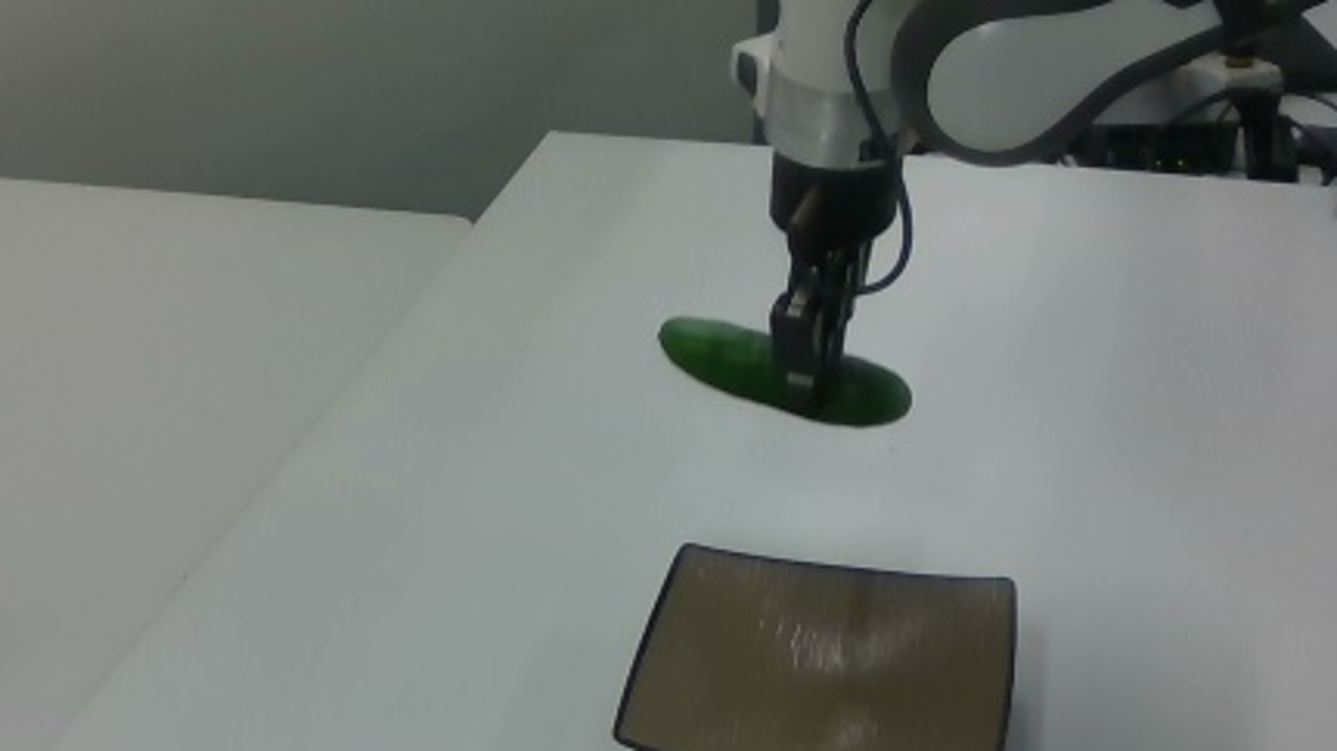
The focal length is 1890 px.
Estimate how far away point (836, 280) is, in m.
1.145
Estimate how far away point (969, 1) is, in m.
0.911
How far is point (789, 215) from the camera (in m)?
1.114
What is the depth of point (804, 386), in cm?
119.2
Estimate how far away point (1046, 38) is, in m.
0.900
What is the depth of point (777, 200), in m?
1.119
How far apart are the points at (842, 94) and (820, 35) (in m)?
0.035
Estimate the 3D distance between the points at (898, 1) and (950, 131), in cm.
10.5
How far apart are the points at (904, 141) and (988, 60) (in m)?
0.161
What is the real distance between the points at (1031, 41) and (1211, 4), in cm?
8.0
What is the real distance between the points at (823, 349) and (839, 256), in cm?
5.9
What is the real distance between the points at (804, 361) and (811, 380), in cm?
2.9
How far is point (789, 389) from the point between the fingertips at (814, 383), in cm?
3.8
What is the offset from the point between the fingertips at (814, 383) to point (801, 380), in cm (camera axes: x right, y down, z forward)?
-1.5, 0.3, -3.9
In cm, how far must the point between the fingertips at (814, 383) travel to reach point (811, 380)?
4.3
